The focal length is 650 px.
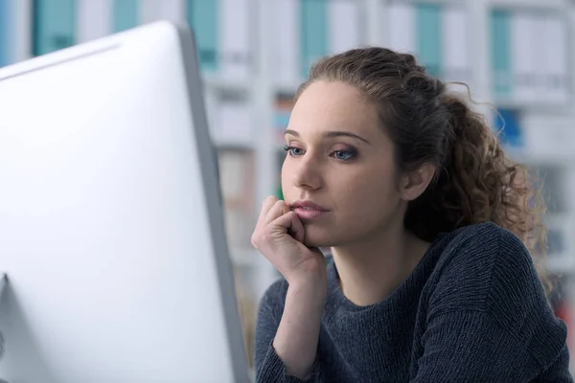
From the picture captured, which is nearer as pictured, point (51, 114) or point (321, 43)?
point (51, 114)

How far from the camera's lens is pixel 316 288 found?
3.29ft

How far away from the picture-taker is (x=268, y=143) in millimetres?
2633

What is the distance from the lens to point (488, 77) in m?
2.75

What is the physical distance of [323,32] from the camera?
266 centimetres

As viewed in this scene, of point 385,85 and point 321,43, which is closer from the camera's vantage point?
point 385,85

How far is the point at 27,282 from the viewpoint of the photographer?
25.3 inches

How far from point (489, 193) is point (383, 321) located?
1.18 ft

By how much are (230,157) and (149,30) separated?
2102mm

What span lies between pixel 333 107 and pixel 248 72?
5.40 ft

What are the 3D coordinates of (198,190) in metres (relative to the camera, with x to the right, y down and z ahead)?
(-0.07, 0.00, 0.53)

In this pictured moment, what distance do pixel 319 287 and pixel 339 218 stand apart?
113mm

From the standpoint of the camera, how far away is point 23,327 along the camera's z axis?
0.65m

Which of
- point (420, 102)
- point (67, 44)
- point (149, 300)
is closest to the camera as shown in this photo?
point (149, 300)

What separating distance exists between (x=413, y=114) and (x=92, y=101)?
2.19ft

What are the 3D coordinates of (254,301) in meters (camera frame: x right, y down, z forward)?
(-0.14, 0.45, 2.64)

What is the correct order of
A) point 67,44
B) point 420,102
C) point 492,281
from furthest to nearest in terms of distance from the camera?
point 67,44
point 420,102
point 492,281

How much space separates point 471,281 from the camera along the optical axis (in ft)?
3.15

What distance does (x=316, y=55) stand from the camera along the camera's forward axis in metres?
2.65

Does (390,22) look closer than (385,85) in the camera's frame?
No

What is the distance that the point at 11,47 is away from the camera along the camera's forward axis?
2498 mm

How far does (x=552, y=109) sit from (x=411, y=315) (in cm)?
209

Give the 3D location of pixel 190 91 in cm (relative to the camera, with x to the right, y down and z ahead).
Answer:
(-8, -8, 54)
